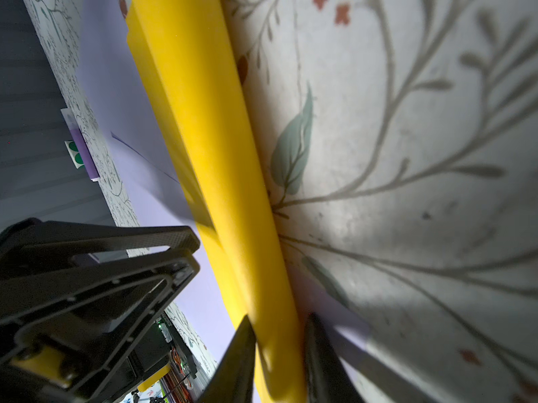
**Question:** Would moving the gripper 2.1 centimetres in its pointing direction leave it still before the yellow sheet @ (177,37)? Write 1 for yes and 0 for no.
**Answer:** 0

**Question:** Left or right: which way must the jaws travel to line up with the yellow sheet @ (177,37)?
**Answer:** left

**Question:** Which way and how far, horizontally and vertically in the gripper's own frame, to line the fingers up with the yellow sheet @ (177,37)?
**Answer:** left 2.9 centimetres; up 9.7 centimetres

